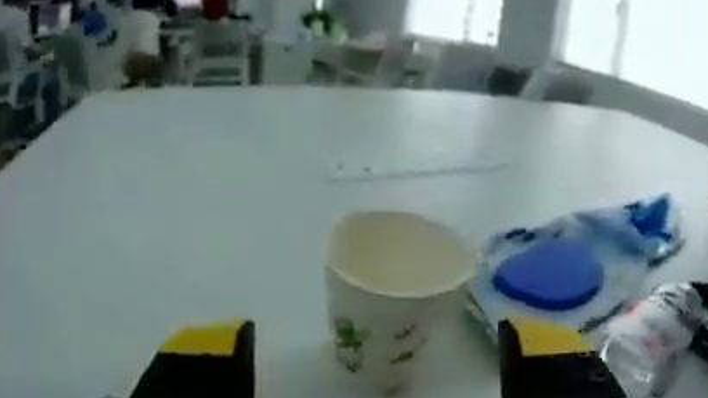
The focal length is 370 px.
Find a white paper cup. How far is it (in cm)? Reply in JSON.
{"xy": [399, 268], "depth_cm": 17.6}
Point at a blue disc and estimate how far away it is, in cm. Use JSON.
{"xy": [557, 273], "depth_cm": 26.5}
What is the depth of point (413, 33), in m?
4.381
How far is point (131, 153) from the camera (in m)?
0.415
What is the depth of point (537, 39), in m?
2.736
